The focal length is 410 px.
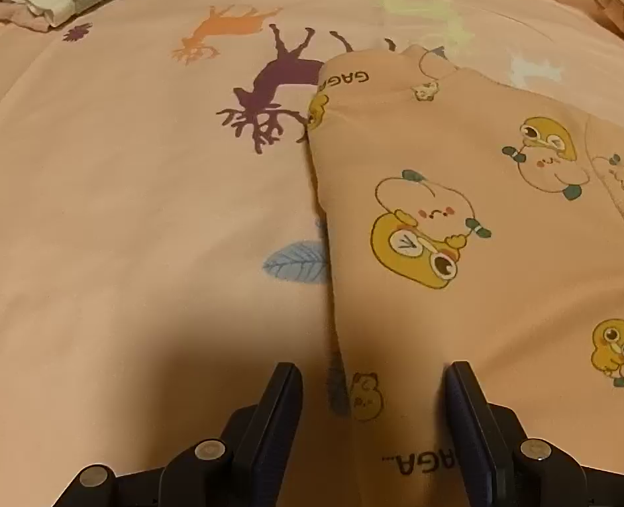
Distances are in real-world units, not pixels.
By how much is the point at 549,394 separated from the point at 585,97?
246 millimetres

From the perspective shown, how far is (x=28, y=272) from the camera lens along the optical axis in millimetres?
146

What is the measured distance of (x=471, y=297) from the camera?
0.411 feet

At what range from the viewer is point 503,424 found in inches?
3.27

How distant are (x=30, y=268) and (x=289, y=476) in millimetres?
134

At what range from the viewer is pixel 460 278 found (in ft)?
0.42

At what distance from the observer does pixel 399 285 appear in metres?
0.12

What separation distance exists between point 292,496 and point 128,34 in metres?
0.29

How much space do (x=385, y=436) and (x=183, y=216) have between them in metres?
0.11

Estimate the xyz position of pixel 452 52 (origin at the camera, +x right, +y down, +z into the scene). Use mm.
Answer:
(89, -136, 240)

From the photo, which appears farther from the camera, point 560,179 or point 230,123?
point 230,123

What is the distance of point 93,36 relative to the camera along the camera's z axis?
236mm

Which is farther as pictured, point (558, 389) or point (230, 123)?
point (230, 123)

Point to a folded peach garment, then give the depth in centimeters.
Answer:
[479, 226], 13.9 centimeters

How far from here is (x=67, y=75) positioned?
21.3 cm

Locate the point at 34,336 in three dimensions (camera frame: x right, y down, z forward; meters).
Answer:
(-0.111, 0.030, 0.133)

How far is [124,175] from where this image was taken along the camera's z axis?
0.17m

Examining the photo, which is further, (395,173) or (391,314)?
(395,173)
